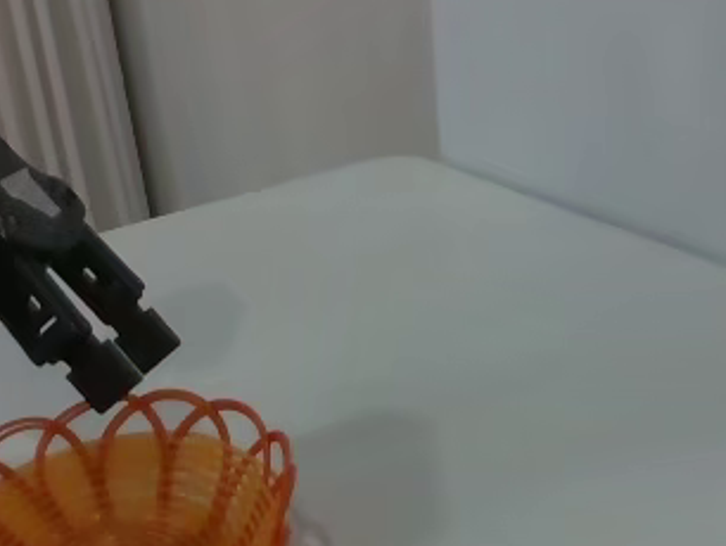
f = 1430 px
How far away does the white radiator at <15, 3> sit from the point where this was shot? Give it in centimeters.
In this image, the depth of the white radiator at <15, 3> is roughly 195.0 centimeters.
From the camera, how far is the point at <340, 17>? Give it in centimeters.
From where the picture was taken, the point at <340, 17> is about 144.6 centimeters away.
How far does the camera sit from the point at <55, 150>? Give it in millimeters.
In this image, the depth of the point at <55, 150> is roughly 2046 millimeters.
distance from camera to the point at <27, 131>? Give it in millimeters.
In camera coordinates, the point at <27, 131> has a depth of 2014 millimeters.
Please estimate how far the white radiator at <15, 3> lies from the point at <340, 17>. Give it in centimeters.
As the crow flies, the white radiator at <15, 3> to the point at <340, 17> is 68.1 centimeters.
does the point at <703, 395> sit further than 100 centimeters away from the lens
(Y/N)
N
